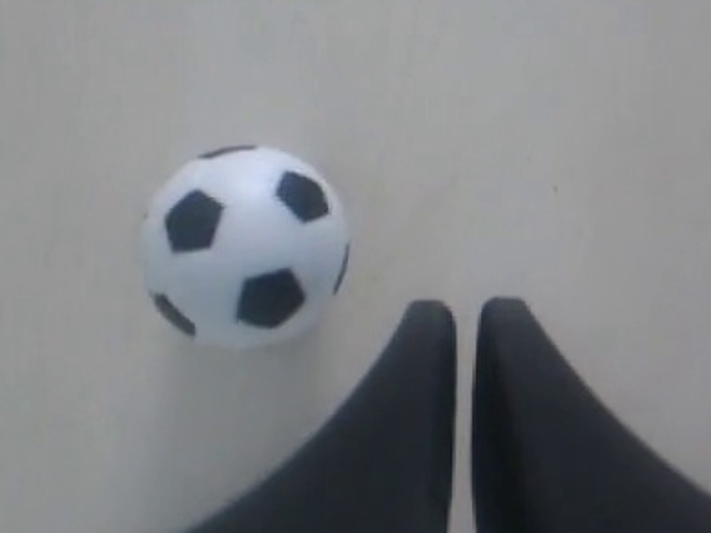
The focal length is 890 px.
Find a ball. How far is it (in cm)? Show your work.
Pixel: (243, 236)
Edge pixels: (141, 247), (349, 247)
Size in the image = 349 - 141 = 208 px
Actual size ≈ 3.3 cm
Distance from the camera = focal length * actual size / size in the image = 890 * 3.3 / 208 = 14.1 cm
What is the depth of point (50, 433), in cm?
17.4
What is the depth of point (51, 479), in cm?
17.4
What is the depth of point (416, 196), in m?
0.173
